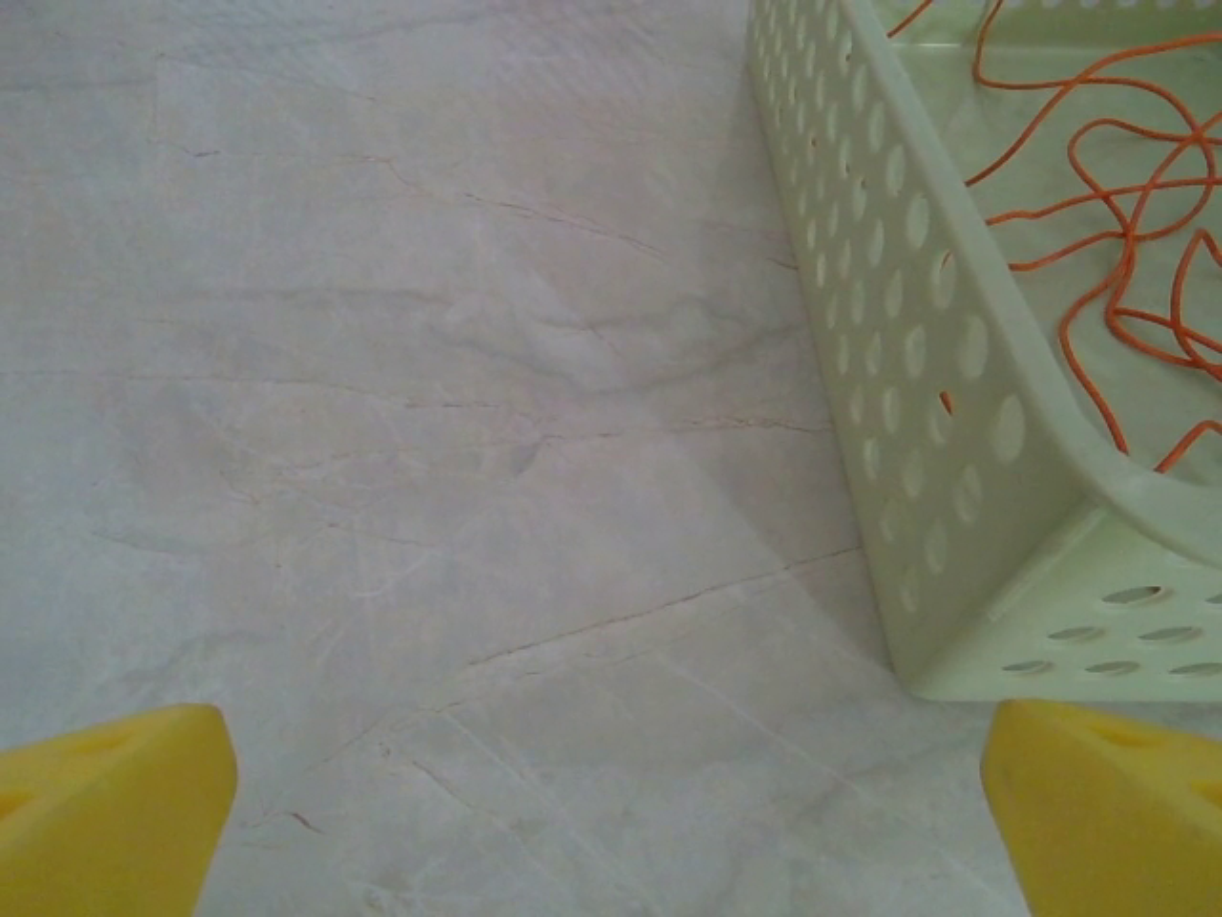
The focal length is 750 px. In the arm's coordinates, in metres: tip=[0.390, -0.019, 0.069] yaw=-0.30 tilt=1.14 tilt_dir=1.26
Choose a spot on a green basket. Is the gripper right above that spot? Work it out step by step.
Green basket: pixel (917, 383)
Going straight down, the gripper lands at: (597, 840)
Gap right in the image ≈ 0.054 m
Gap up in the image ≈ 0.059 m
Image right, in the arm's axes = (cos(yaw), sin(yaw)) = (cos(-0.30), sin(-0.30)) = (0.955, -0.296)
Image up, in the arm's axes = (-sin(yaw), cos(yaw)) = (0.296, 0.955)
Move = gap right × image right + gap up × image up = 0.054 × (0.955, -0.296) + 0.059 × (0.296, 0.955) = (0.069, 0.040) m
Goal = tip + move = (0.390, -0.019) + (0.069, 0.040) = (0.459, 0.021) m
Length of the move = √(0.069² + 0.040²) = 0.080 m
Lined up (within 0.02 m)? 0.080 ≥ 0.02, so no
